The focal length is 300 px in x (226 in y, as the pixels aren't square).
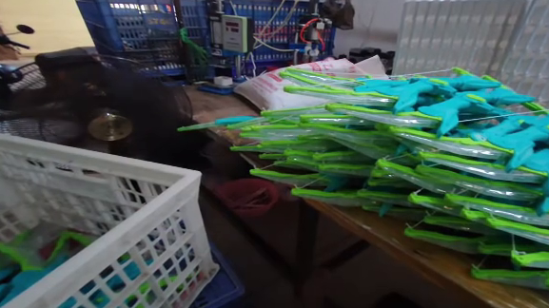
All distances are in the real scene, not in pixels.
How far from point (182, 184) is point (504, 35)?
1042 mm

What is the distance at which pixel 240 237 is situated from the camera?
142.4 cm

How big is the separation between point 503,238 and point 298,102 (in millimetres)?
798

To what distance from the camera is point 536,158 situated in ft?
1.445

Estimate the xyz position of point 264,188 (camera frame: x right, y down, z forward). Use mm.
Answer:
(-41, 242, 1628)

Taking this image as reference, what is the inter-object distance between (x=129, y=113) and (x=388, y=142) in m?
1.700

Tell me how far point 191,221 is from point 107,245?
0.664 ft

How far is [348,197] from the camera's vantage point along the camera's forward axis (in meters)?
0.595

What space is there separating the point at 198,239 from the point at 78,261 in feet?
0.960

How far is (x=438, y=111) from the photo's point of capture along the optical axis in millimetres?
481

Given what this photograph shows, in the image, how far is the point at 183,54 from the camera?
1535mm

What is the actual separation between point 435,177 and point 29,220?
1187 millimetres

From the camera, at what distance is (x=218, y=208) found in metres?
1.577

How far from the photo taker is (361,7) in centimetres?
261.9

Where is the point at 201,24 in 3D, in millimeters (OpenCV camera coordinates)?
(-332, -807, 1475)

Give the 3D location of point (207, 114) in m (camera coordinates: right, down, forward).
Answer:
(-0.240, -0.193, 1.175)

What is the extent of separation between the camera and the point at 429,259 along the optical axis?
49.8 cm

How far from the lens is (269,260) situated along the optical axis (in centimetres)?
130.0
